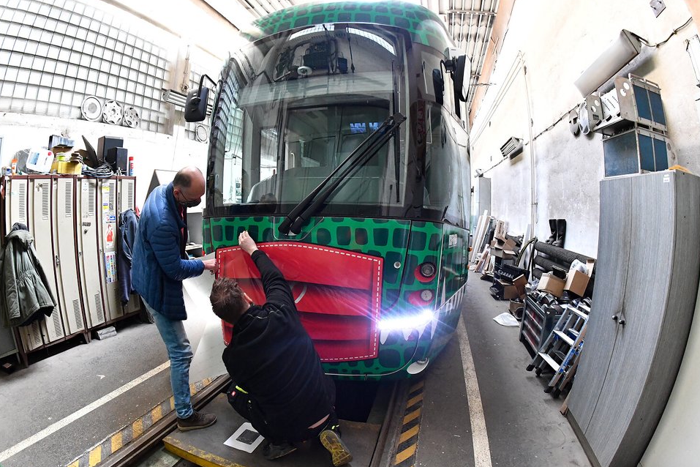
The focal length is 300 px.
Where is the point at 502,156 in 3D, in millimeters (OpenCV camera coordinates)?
(4888, -2478, 9639)

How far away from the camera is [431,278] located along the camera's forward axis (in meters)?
2.19

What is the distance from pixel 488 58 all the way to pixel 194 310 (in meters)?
12.5

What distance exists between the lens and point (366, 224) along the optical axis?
208 centimetres

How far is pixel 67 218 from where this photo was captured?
3975 millimetres

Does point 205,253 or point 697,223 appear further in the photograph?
point 205,253

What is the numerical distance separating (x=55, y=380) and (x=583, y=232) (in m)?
7.07

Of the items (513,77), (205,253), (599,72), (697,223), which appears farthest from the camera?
(513,77)

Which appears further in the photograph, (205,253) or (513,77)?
(513,77)

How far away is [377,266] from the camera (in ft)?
6.81

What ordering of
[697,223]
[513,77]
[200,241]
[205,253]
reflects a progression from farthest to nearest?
[513,77] > [200,241] > [205,253] > [697,223]

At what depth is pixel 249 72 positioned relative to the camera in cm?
256

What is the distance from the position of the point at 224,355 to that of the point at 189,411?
2.68 ft

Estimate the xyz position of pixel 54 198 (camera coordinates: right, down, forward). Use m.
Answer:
(-3.81, -0.45, 3.82)

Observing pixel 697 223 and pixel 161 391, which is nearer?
pixel 697 223

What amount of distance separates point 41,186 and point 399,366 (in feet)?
15.5

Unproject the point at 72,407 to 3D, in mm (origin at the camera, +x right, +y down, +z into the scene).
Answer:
(-2562, 1606, 2752)

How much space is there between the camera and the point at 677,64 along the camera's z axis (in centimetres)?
285

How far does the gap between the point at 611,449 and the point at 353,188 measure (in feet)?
7.76

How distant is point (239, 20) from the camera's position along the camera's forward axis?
619 centimetres

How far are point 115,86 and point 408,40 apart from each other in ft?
18.7

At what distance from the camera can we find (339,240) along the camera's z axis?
210 centimetres

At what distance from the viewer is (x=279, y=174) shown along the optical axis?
238 centimetres
